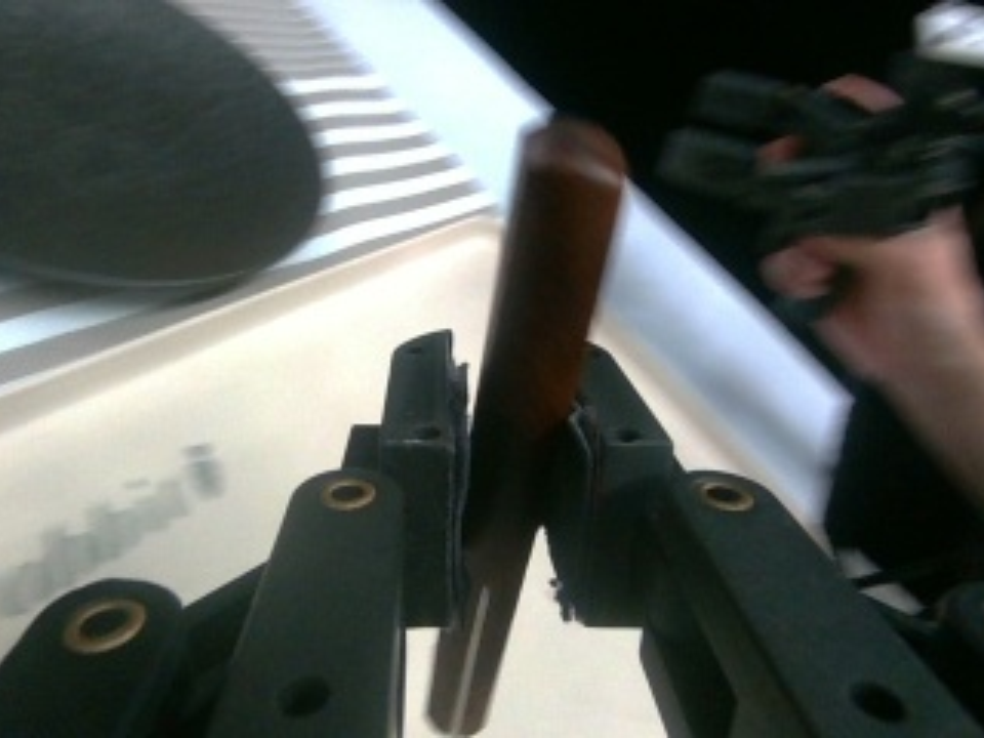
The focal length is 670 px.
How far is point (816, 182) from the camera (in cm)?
30.9
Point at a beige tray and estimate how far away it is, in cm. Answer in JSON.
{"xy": [38, 493], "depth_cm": 18.8}
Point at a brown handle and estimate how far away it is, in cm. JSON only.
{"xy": [570, 173], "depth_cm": 7.3}
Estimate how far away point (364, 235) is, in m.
0.34
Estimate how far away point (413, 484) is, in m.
0.08
